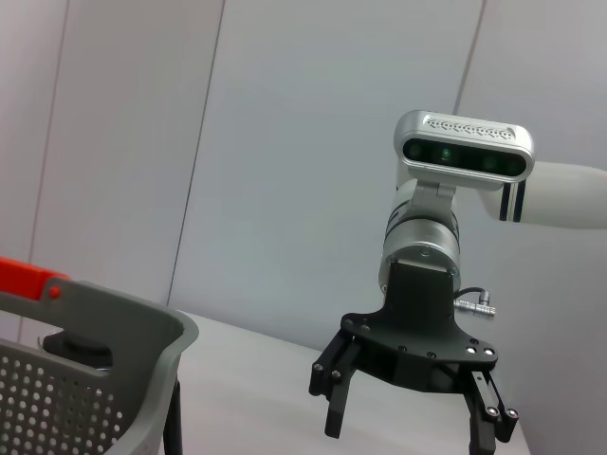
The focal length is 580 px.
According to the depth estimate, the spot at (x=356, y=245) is 89.7 centimetres from the camera.
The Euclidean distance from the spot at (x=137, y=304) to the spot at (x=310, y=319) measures 54.7 centimetres.
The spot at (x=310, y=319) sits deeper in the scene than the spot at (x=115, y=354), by 51.4 centimetres.
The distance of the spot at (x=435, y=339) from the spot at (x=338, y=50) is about 60.8 centimetres.
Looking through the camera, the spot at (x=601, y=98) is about 79.3 centimetres away.
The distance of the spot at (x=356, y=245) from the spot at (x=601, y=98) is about 39.5 centimetres.
